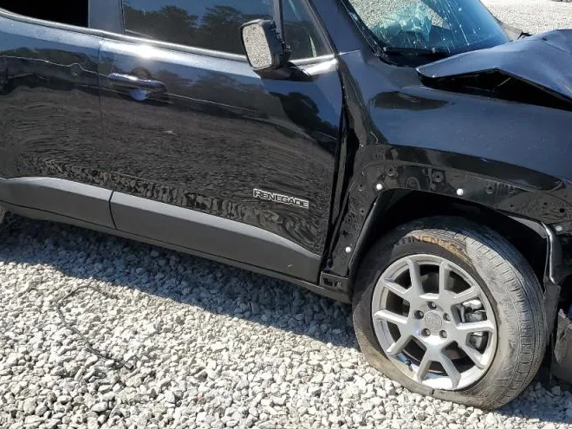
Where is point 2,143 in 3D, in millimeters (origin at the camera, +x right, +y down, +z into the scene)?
(-1517, -383, 4490)

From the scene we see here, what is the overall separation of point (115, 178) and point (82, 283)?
0.75 meters

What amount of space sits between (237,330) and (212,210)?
0.65 metres

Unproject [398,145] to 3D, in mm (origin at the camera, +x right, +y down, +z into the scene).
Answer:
(464, -287, 3399)

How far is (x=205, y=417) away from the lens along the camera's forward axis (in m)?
3.46

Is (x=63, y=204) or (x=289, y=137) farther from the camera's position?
(x=63, y=204)

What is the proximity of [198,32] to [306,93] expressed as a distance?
670mm

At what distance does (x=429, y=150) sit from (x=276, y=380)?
4.11 feet

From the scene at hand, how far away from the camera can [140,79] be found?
13.0 ft

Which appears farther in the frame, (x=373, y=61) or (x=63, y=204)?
(x=63, y=204)

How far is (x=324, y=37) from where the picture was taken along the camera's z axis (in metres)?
3.59

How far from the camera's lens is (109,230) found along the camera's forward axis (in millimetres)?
4346

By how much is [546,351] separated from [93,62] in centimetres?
253

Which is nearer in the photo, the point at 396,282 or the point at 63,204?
the point at 396,282

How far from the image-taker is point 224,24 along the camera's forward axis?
382cm

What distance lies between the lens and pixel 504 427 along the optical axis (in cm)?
343

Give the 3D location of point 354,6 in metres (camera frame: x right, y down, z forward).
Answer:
(0.30, -0.93, 3.66)

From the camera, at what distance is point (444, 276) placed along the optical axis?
11.3 ft

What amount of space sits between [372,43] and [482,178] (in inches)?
31.4

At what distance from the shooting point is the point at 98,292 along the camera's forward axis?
14.9 feet

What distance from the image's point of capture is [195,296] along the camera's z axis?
4.50m
